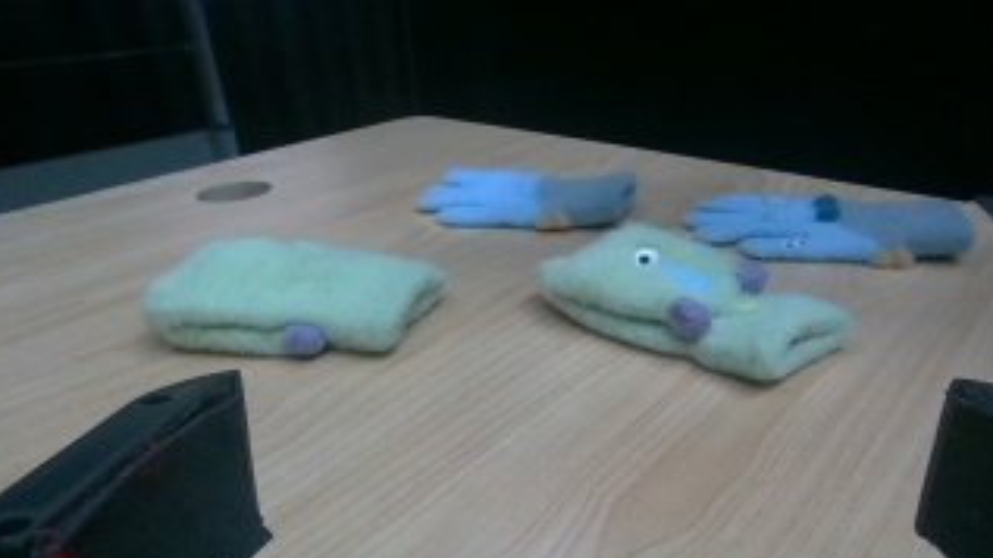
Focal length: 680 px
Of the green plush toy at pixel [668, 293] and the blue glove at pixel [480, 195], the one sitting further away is the blue glove.
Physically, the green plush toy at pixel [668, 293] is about 11.5 centimeters in length.
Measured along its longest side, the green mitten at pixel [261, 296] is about 11.2 centimeters.
